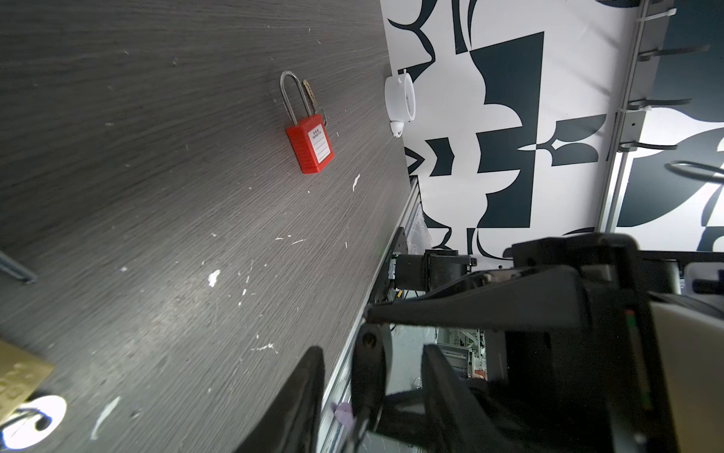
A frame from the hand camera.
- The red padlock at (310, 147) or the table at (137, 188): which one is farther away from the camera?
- It's the red padlock.
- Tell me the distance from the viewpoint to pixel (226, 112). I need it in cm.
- Close to 18.5 centimeters.
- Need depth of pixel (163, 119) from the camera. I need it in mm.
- The depth is 148 millimeters.
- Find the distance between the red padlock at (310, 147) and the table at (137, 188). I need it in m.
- They're about 0.137 meters apart.
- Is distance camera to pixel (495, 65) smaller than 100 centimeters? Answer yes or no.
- yes
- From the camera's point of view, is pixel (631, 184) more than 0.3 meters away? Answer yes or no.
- yes
